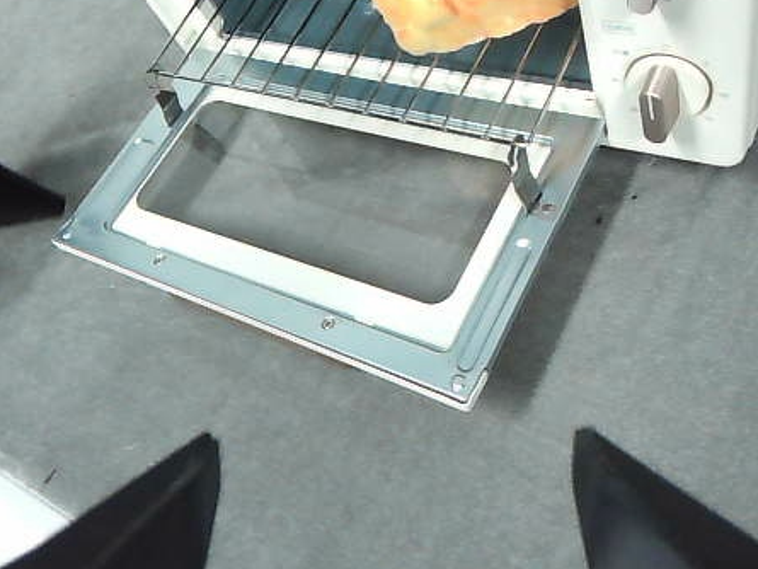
Suppose a check flags an error unless the knob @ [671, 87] sits left of the gripper from the camera's view. Would the check pass?
No.
Moving the knob which way, left or right, would make it more off-centre in the picture?
Right.
